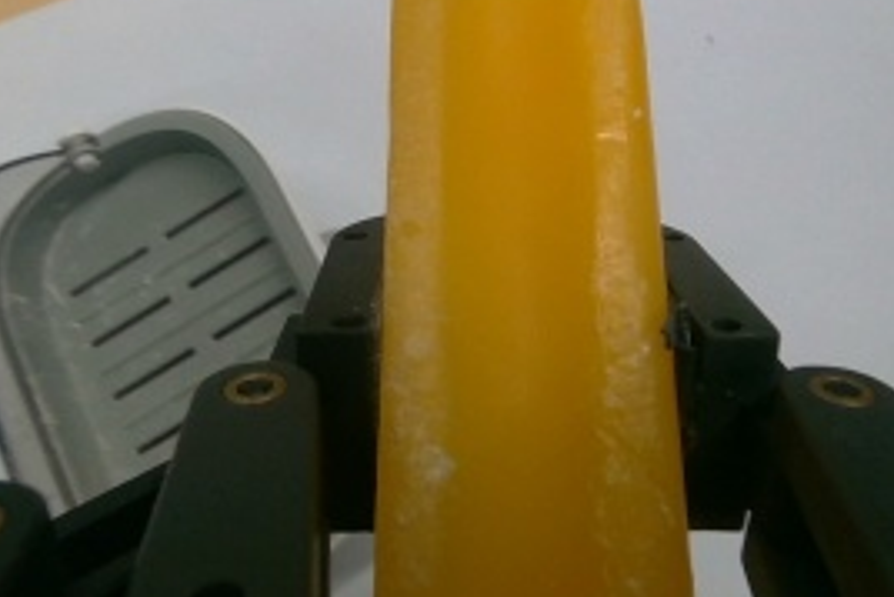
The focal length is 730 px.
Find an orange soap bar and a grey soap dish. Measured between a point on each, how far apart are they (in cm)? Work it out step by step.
Orange soap bar: at (532, 505), depth ≈ 7.4 cm
Grey soap dish: at (128, 251), depth ≈ 19.9 cm
Gap across the image ≈ 10.4 cm
Depth gap = 19.9 − 7.4 = 12.5 cm
Total distance = √(gap across the image² + depth gap²) = √(10.4² + 12.5²) = 16.3 cm
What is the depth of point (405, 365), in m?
0.079
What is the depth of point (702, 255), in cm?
9.9
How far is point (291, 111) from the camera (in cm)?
25.3
